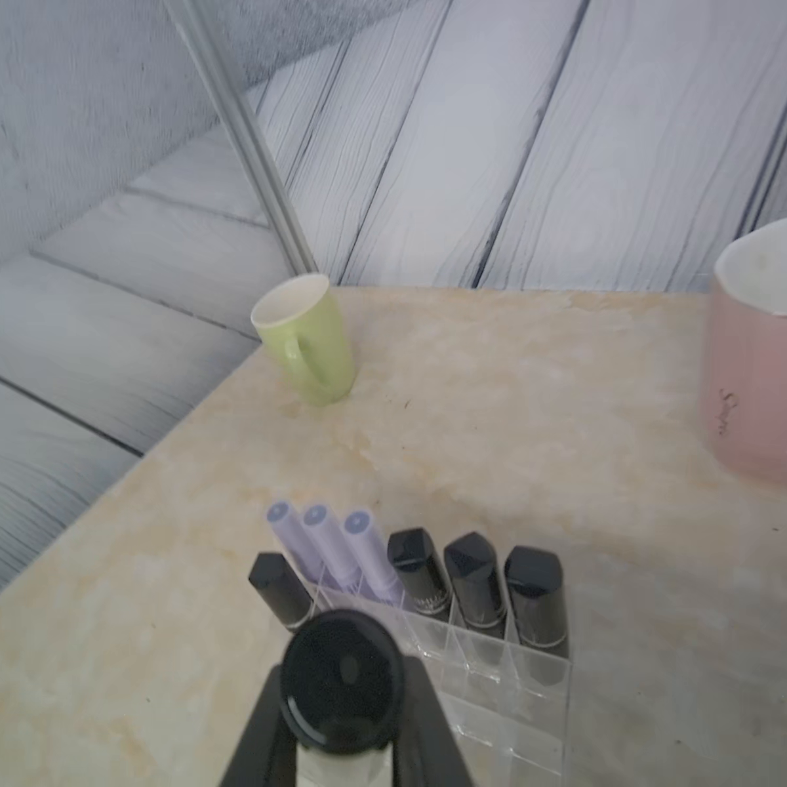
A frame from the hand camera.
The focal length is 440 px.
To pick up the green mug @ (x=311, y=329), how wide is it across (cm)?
~6.9 centimeters
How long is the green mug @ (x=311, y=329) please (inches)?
~4.7 inches
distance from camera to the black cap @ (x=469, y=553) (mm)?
~174 millimeters
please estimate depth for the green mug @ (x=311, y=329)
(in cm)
~38.3 centimeters
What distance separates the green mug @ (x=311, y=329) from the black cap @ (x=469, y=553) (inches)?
~9.9 inches
